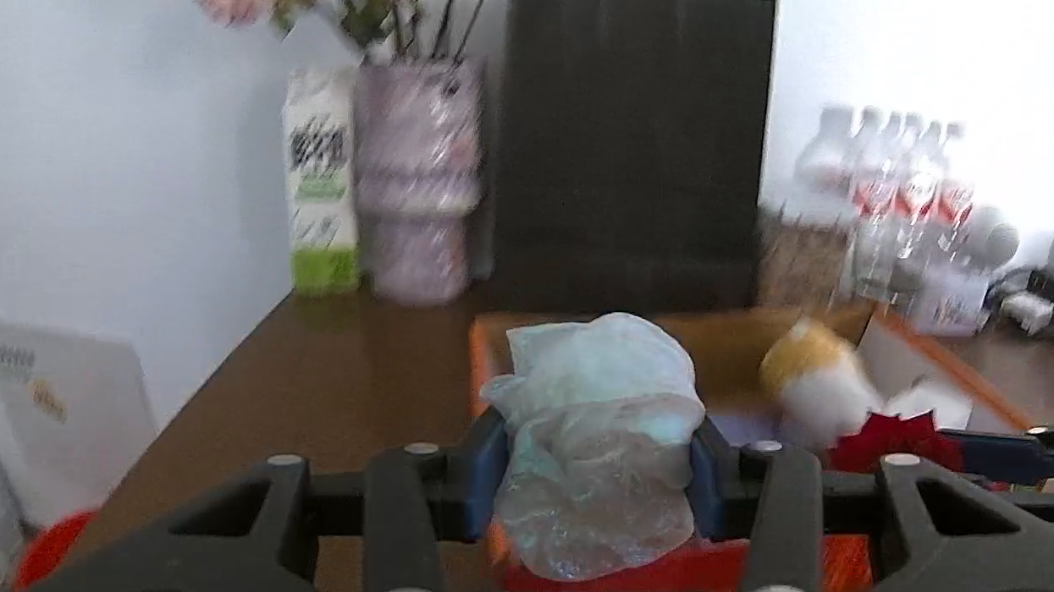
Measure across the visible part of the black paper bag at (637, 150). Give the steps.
True size ≈ 24.7 cm
Edges: (500, 140), (761, 160)
Apparent size = √((761 − 500)² + (160 − 140)²) = 262 px
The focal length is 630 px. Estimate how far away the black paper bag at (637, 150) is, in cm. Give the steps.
Distance = focal length × true size / apparent size = 630 × 24.7 / 262 = 59.4 cm
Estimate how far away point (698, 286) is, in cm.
62.4
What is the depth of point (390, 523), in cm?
7.5
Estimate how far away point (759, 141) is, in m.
0.575
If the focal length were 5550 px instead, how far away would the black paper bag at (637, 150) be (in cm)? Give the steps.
Distance = focal length × true size / apparent size = 5550 × 24.7 / 262 = 523.2 cm
